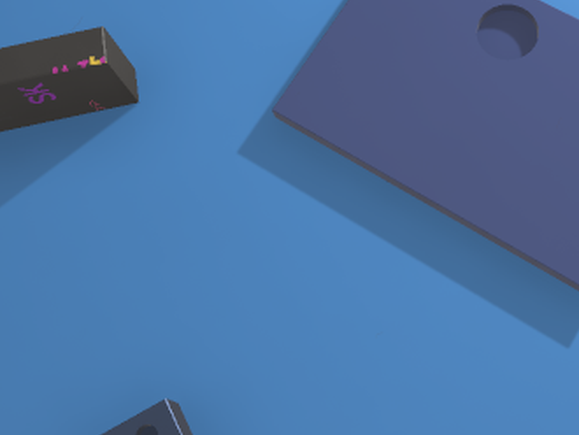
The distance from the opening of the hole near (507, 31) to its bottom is 0.6 cm.
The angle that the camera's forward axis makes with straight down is 19 degrees.
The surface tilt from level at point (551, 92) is 0 degrees.
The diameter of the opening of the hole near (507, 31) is 3.1 cm.
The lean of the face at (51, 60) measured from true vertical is 90 degrees.
